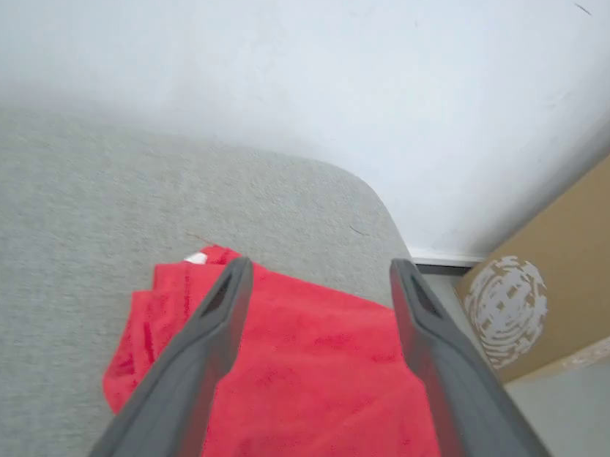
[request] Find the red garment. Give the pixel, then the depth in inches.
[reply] (310, 368), 8 inches
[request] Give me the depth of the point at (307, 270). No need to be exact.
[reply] 11 inches.
